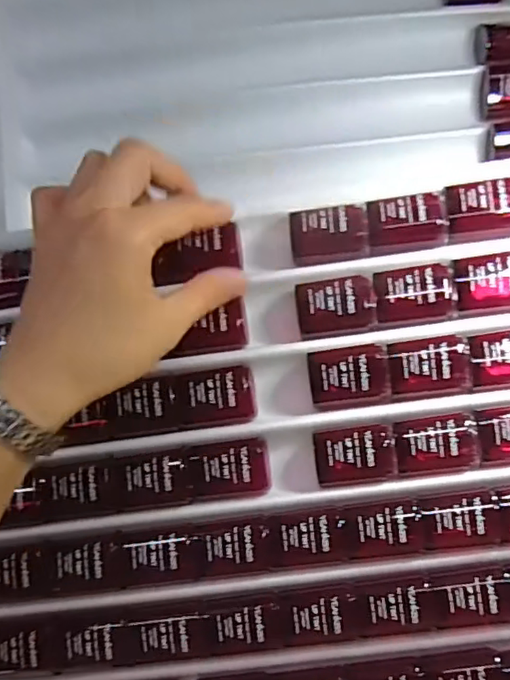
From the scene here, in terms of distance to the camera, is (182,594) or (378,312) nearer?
(182,594)

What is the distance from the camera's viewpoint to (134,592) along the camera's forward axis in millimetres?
277

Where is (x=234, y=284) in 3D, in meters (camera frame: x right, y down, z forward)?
(-0.009, -0.024, 0.304)

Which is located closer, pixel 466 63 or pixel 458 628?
pixel 458 628

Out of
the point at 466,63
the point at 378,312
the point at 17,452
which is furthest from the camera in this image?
the point at 466,63

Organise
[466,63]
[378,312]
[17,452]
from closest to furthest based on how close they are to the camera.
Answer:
[17,452] → [378,312] → [466,63]

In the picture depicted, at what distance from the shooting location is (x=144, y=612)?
272mm

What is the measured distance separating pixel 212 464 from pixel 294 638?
0.102 metres

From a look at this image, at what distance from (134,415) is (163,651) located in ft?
0.419

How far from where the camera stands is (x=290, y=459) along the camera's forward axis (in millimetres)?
305

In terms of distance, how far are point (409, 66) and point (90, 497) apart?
1.263 feet

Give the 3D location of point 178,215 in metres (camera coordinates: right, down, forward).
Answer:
(-0.034, -0.053, 0.286)

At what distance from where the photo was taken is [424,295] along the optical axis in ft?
0.980

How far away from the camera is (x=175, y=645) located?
10.39 inches

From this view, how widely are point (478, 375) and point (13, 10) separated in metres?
0.421

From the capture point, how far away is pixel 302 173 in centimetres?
45.3

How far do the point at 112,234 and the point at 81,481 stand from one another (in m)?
0.131

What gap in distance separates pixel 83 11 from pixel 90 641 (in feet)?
1.467

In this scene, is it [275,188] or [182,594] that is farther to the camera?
[275,188]

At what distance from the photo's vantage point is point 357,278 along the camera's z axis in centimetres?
31.0

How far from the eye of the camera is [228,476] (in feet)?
0.945

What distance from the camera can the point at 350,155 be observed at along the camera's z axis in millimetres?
451

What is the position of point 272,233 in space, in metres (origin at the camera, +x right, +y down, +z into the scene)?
(0.013, -0.057, 0.351)
